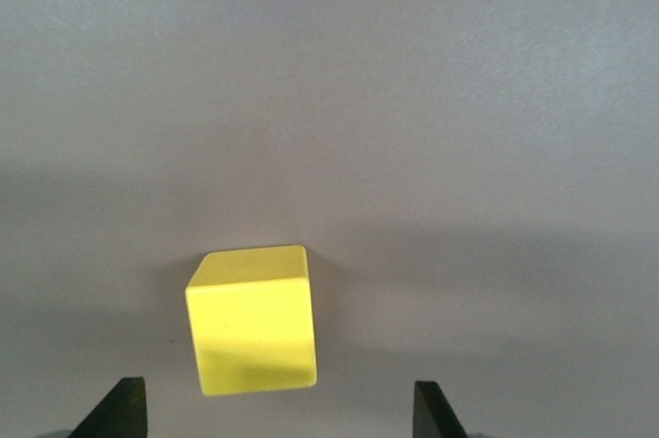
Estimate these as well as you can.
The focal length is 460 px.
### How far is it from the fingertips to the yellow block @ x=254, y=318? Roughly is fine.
0.04 m

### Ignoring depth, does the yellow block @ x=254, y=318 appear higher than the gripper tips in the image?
yes

